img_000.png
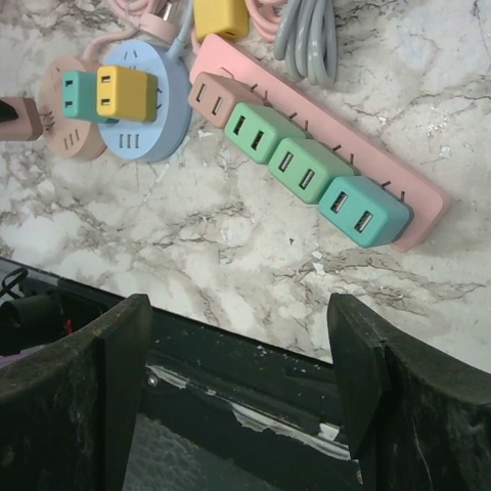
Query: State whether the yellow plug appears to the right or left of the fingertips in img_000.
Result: left
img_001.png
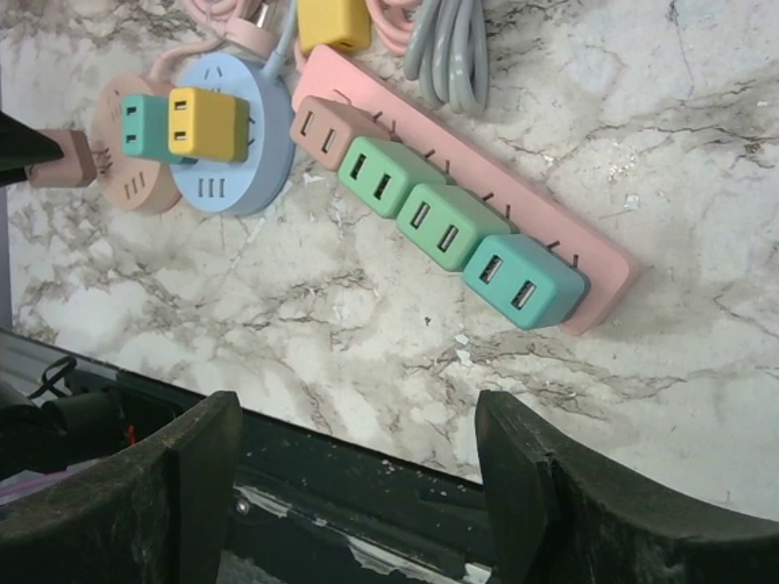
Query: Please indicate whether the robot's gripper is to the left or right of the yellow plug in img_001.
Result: right
